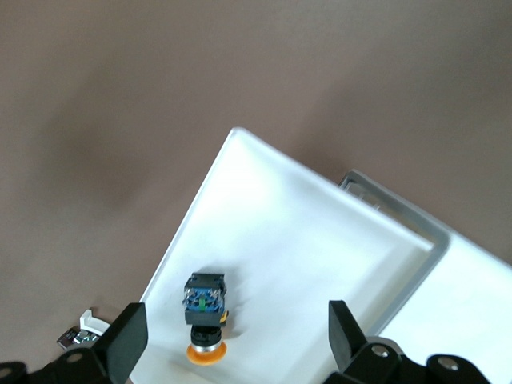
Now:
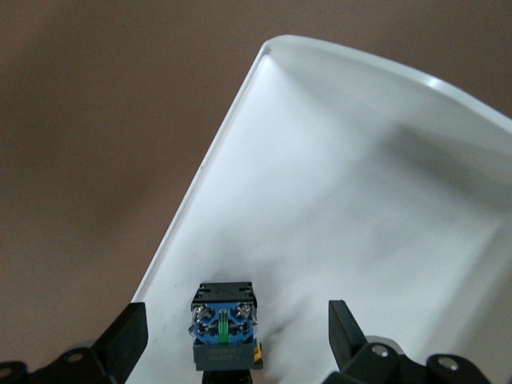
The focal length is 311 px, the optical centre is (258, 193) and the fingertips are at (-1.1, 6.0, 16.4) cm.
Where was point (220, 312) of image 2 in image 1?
[200, 293]
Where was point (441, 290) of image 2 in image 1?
[347, 289]
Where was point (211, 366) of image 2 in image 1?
[195, 323]
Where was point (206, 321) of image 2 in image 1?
[192, 298]
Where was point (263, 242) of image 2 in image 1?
[233, 250]
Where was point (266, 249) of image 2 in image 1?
[234, 254]
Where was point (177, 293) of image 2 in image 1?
[178, 277]
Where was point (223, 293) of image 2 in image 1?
[204, 282]
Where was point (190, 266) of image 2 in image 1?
[186, 261]
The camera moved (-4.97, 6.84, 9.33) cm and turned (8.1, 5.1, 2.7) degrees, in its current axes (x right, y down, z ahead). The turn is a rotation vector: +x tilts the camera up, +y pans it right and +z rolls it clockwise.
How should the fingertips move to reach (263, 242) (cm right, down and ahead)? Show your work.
Same point in image 1: (233, 250)
Lens distortion: small
With the camera's turn undone = (233, 250) rotated by (-8.1, -5.1, -2.7) degrees = (207, 300)
Disparity in y = 300 − 242 = 58 px
Pixels from centre = 300 − 193 = 107 px
Depth = (focal length × move down − pixels from centre × move ahead) / disparity = (311 × 6.84 − 107 × 9.33) / 58 = (2127.24 − 998.31) / 58 = 1128.93 / 58 = 19.5 cm
Right of the camera = (x − centre x) × depth / focal length = (263 − 258) × 19.5 / 311 = 0.3 cm
Down from the camera = (y − centre y) × depth / focal length = (242 − 193) × 19.5 / 311 = 3.1 cm
From the fingertips = (right, down, depth) − fingertips = (0.3, 3.1, 19.5) − (-1.1, 6.0, 16.4) = (1.4, -2.9, 3.1) cm
Between the fingers? no
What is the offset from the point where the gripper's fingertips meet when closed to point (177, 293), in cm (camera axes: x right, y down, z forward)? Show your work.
Same point in image 1: (178, 277)
Lens distortion: small
With the camera's turn undone = (178, 277) rotated by (-8.1, -5.1, -2.7) degrees = (148, 334)
Disparity in y = 334 − 293 = 41 px
Pixels from centre = 334 − 193 = 141 px
Depth = (focal length × move down − pixels from centre × move ahead) / disparity = (311 × 6.84 − 141 × 9.33) / 41 = (2127.24 − 1315.53) / 41 = 811.71 / 41 = 19.8 cm
Right of the camera = (x − centre x) × depth / focal length = (177 − 258) × 19.8 / 311 = -5.2 cm
Down from the camera = (y − centre y) × depth / focal length = (293 − 193) × 19.8 / 311 = 6.4 cm
From the fingertips = (right, down, depth) − fingertips = (-5.2, 6.4, 19.8) − (-1.1, 6.0, 16.4) = (-4.1, 0.4, 3.4) cm
Between the fingers? no
